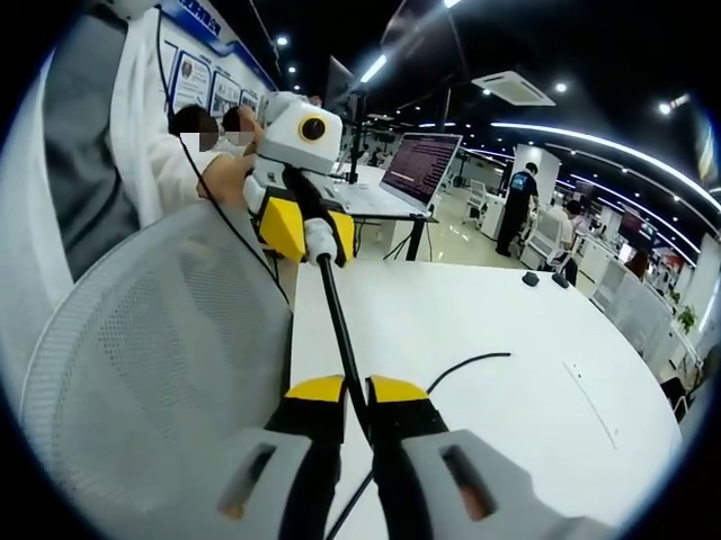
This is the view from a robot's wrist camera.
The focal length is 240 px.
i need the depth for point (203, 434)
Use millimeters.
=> Its depth is about 149 millimeters.
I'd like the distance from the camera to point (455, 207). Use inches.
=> 187.7 inches from the camera.
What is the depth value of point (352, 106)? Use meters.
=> Roughly 1.325 meters.
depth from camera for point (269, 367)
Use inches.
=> Maybe 11.9 inches.
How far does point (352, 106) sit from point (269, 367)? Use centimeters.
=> 162.3 centimeters or so.
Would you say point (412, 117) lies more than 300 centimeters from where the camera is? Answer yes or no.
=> yes
